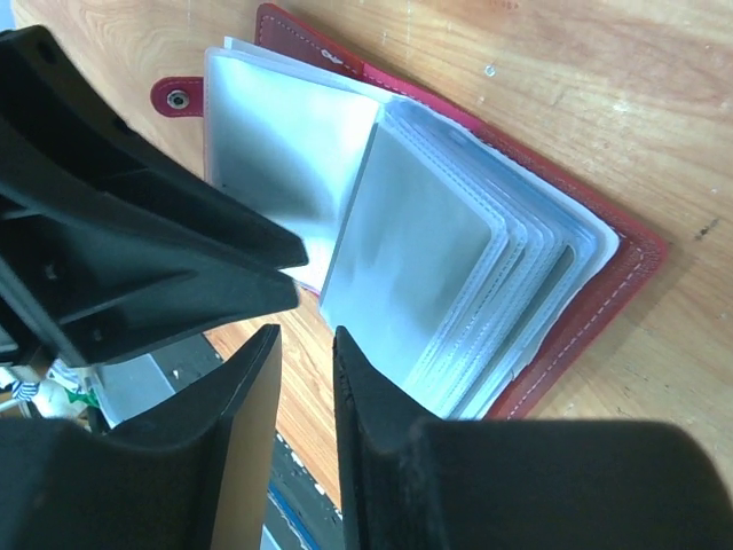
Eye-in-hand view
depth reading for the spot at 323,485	0.292 m
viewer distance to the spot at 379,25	0.156 m
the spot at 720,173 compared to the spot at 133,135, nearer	the spot at 720,173
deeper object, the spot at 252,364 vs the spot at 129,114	the spot at 129,114
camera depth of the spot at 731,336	0.116 m
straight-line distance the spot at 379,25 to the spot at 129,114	0.245 m
